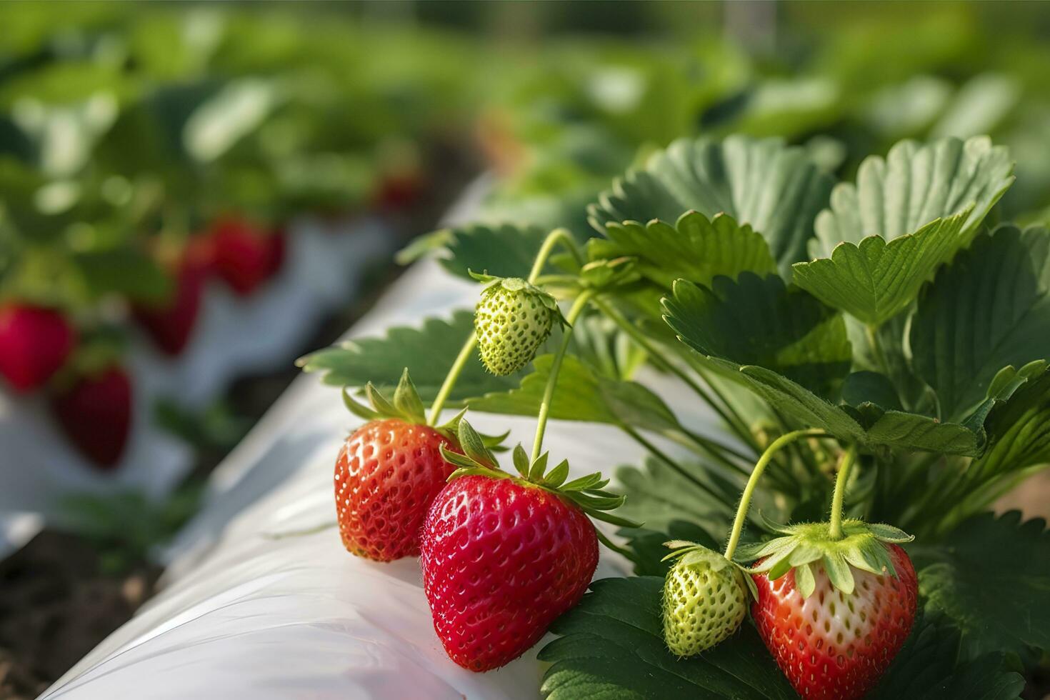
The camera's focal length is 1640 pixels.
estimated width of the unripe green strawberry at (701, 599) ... 17 millimeters
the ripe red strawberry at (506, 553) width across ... 35 millimeters
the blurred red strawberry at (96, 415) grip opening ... 33 millimeters
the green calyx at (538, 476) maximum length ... 44 millimeters
